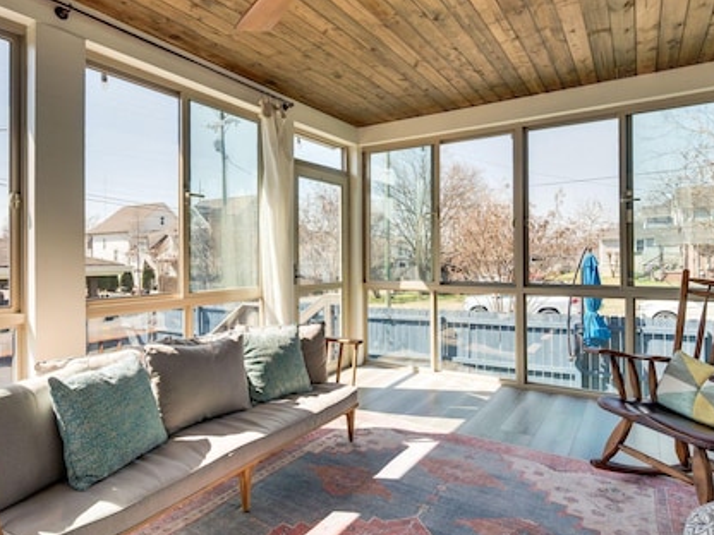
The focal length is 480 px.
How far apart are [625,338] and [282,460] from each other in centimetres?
287

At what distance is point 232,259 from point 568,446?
106 inches

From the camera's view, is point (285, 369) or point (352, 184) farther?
point (352, 184)

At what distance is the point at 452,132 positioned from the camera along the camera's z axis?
15.1 ft

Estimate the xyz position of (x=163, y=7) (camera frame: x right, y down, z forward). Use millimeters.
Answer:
(-1092, -1478, 2680)

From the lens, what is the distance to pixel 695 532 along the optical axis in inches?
62.5

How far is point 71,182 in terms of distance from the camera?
8.60ft

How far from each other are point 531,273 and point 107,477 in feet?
11.7

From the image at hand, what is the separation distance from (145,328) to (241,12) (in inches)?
80.5

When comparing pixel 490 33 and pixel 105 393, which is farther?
pixel 490 33

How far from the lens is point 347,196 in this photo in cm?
507

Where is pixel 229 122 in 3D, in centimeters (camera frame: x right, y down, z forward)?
(-100, -115, 374)

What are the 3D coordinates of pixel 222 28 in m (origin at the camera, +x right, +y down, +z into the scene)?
(-0.83, -1.49, 2.93)

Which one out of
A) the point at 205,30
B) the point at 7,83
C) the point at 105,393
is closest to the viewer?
the point at 105,393

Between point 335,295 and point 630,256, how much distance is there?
2690 millimetres

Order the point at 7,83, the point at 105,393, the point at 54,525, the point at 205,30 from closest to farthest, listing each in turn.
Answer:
the point at 54,525 < the point at 105,393 < the point at 7,83 < the point at 205,30

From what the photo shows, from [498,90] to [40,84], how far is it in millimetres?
3317

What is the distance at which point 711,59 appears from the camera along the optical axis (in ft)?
11.2

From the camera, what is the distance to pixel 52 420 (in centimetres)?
185

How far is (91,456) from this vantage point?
6.01 feet

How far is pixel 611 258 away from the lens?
3.90 metres

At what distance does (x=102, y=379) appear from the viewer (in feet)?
6.53

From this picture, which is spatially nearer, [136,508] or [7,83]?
[136,508]
